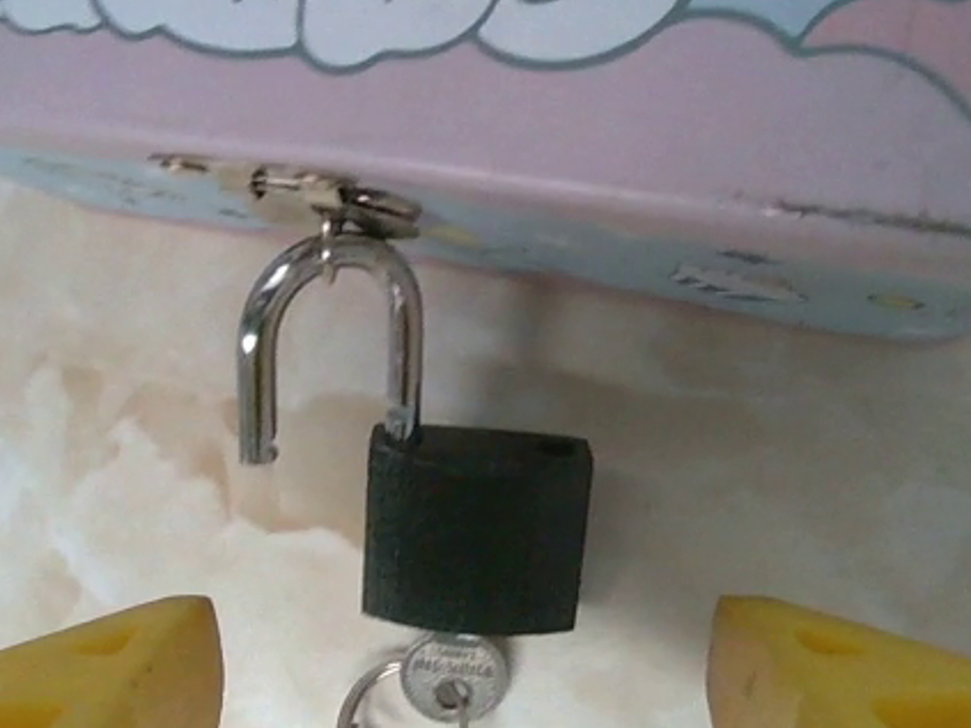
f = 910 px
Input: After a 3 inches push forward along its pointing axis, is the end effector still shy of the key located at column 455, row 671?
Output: nope
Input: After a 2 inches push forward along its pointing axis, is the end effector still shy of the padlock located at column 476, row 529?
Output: nope
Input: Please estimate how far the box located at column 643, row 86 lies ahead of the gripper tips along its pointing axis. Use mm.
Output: That'd be 6 millimetres.
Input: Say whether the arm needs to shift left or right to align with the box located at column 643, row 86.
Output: The answer is right.
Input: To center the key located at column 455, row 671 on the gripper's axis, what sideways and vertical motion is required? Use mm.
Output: The gripper should go 1 millimetre left and 42 millimetres down.
